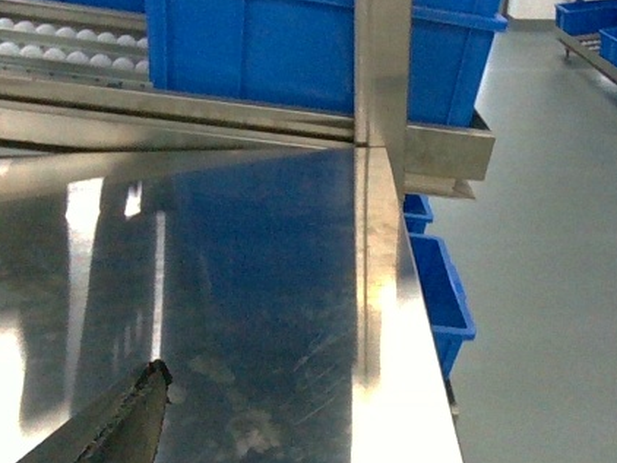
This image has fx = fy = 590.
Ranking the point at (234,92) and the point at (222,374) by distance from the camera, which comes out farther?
point at (234,92)

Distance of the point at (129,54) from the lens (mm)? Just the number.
1040

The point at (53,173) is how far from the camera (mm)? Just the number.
720

